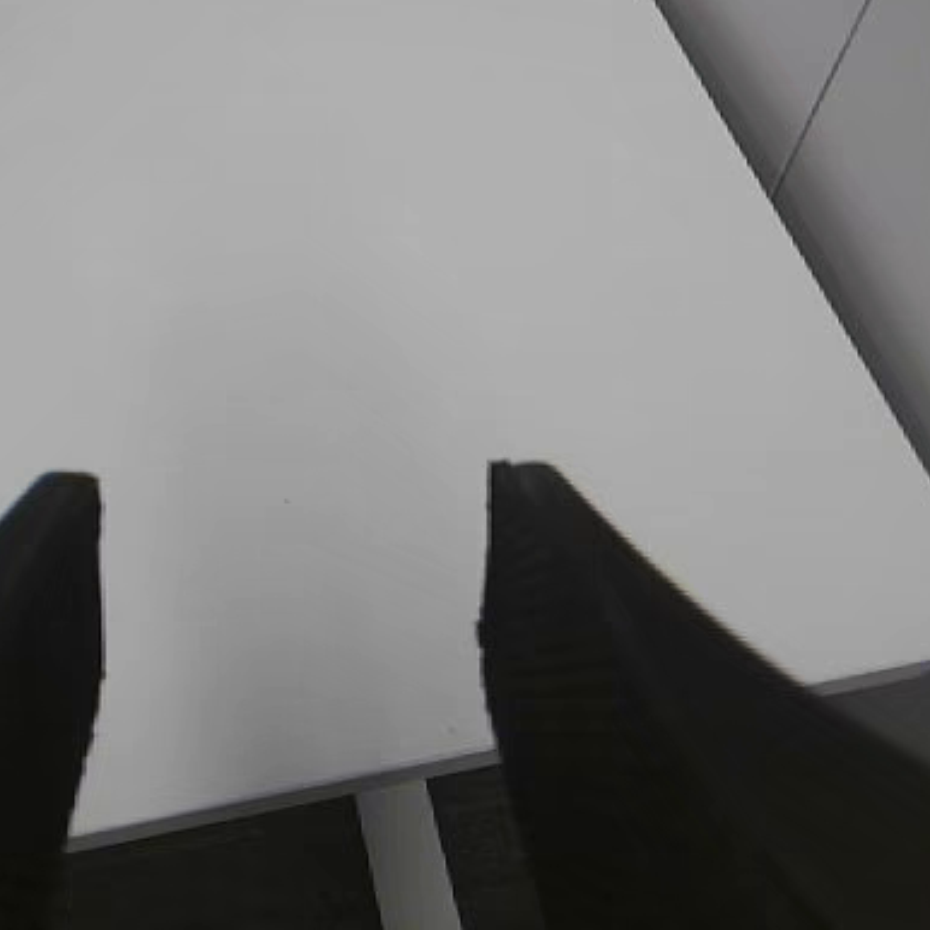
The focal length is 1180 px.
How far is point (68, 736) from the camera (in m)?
0.104
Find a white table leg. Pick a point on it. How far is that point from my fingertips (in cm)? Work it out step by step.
Where the fingertips would meet: at (297, 556), depth ≈ 12.1 cm
White table leg: at (405, 861), depth ≈ 102.1 cm
Ahead = object depth − fingertip depth = 102.1 − 12.1 = 90.0 cm
Right of the fingertips ≈ 8.4 cm
Down from the fingertips ≈ 44.9 cm
Straight-line distance = √(ahead² + right² + down²) = √(90.0² + 8.4² + 44.9²) = 100.9 cm
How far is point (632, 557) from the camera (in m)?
0.098
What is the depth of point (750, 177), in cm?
46.0
